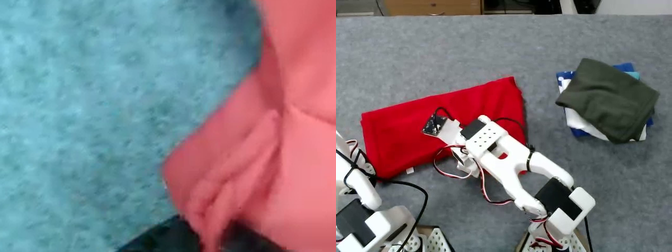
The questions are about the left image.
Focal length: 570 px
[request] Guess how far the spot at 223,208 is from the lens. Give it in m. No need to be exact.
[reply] About 0.13 m
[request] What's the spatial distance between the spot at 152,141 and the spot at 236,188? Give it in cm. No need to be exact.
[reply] About 2 cm
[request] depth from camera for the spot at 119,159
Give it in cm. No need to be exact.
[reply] About 14 cm
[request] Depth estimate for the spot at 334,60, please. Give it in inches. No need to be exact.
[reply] About 5 in
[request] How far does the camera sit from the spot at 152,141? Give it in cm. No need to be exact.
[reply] About 13 cm
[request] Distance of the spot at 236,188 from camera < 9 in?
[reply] Yep
